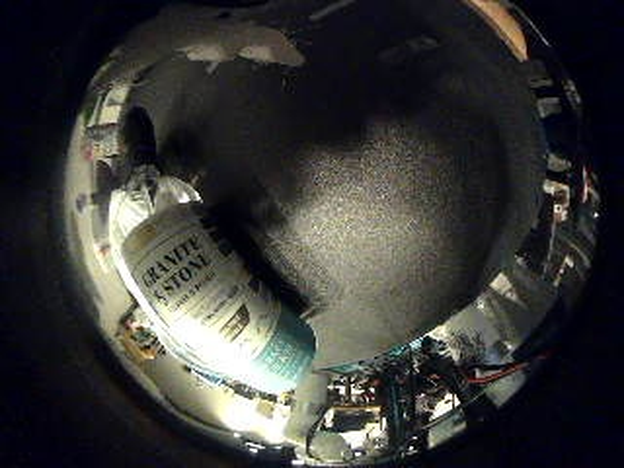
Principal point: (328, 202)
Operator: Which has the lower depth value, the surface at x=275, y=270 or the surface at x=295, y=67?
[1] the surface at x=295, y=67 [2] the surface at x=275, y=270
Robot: 1
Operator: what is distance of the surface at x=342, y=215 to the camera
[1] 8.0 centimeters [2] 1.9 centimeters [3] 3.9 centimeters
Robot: 1
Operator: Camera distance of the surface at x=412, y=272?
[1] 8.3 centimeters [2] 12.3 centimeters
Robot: 1
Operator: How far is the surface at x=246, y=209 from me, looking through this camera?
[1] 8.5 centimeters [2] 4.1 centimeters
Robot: 1
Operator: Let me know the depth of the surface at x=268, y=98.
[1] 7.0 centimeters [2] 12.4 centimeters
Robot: 1
